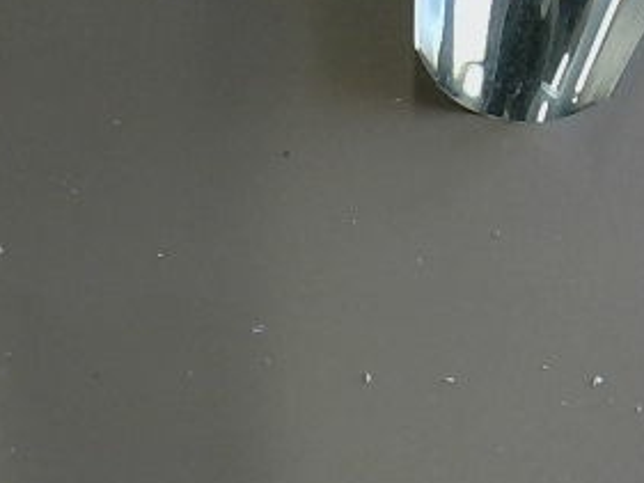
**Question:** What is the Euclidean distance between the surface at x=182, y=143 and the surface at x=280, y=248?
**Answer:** around 50 mm

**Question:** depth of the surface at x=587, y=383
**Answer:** around 365 mm

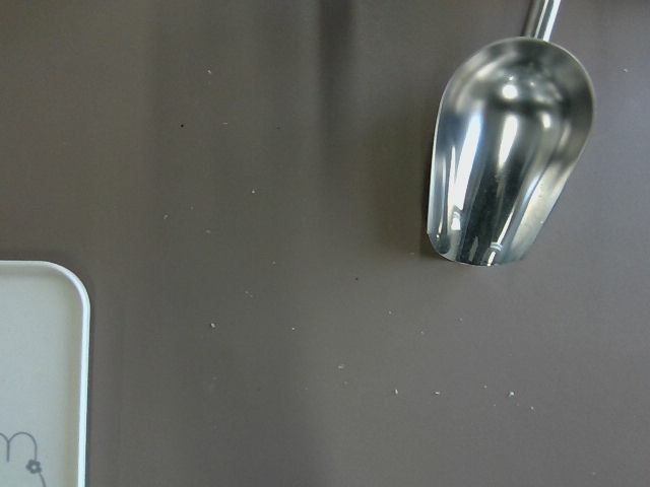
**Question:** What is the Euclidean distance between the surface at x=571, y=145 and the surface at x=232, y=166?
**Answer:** around 226 mm

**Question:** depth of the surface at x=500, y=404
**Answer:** around 329 mm

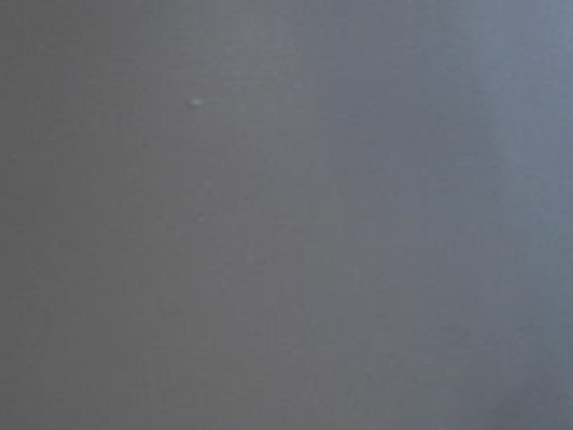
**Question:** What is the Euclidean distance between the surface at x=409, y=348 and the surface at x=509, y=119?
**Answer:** around 123 mm

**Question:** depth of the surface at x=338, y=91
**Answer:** around 361 mm

